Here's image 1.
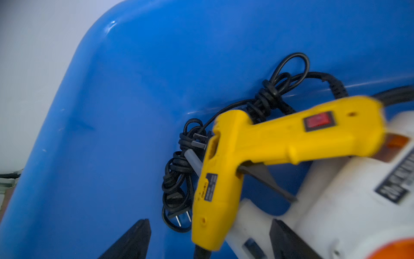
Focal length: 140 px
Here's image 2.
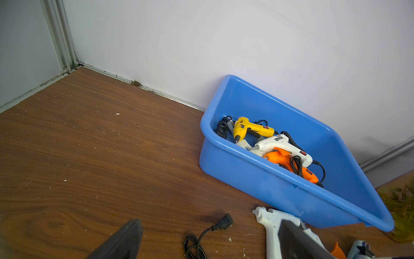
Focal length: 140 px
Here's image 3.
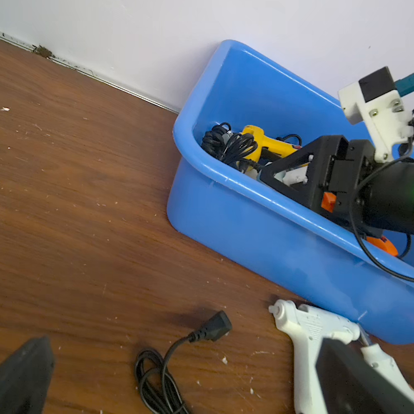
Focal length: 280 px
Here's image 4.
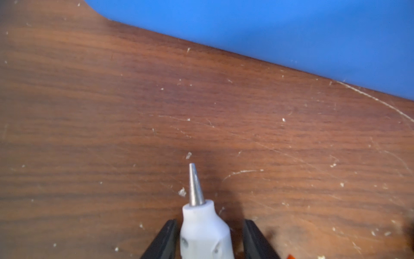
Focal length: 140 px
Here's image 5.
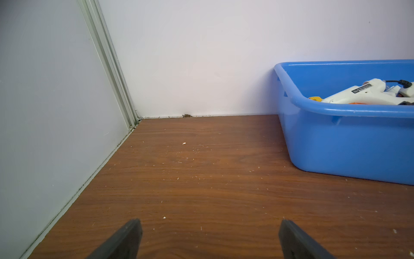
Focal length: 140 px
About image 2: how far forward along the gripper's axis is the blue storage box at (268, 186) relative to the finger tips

154 mm

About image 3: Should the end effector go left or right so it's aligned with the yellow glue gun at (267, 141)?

Right

